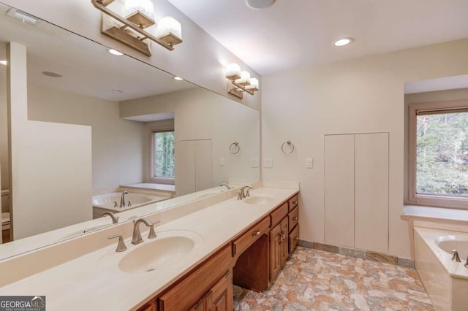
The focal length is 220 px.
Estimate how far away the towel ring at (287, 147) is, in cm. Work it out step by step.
Edge pixels: (287, 140), (287, 155)
Real size ≈ 19.3 cm
Size in pixels = 155 - 140 = 15 px
Distance from the camera = focal length * real size / size in pixels = 220 * 19.3 / 15 = 283.1 cm
